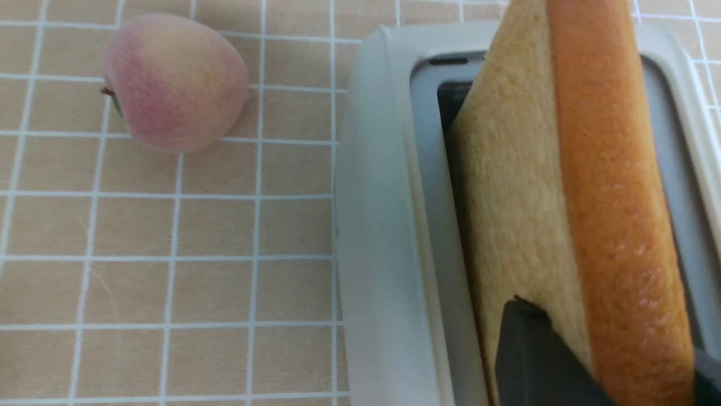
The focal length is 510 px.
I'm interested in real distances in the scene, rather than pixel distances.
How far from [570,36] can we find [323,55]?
284 millimetres

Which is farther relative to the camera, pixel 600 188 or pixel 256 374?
pixel 256 374

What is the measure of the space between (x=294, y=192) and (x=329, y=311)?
7.8 cm

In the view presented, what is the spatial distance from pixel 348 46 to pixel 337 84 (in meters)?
0.032

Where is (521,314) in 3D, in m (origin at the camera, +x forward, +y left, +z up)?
(0.104, -0.032, -0.022)

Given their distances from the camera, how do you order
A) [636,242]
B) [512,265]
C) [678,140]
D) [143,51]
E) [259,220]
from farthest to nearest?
[259,220] > [143,51] > [678,140] > [512,265] > [636,242]

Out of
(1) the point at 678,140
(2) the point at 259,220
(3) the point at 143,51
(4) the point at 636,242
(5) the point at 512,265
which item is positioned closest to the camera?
(4) the point at 636,242

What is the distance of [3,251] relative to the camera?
28.4cm

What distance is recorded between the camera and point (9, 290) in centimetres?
27.8

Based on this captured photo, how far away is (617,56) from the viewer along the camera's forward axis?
88mm

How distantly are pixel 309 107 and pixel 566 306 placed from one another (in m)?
0.275

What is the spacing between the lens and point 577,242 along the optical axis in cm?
8.6

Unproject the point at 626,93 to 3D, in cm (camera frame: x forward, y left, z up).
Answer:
(8.7, -4.5, 2.0)

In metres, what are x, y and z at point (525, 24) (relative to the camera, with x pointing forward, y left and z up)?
(0.103, -0.032, 0.037)

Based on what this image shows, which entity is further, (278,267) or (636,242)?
(278,267)

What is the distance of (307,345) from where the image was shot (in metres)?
0.294

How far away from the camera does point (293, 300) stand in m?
0.301

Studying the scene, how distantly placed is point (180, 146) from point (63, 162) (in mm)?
78

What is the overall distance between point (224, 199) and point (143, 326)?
0.085 m

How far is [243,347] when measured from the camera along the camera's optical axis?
289 mm

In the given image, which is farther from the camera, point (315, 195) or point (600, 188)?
point (315, 195)

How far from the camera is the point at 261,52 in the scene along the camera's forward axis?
1.144 ft

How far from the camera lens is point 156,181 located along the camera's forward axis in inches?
12.17
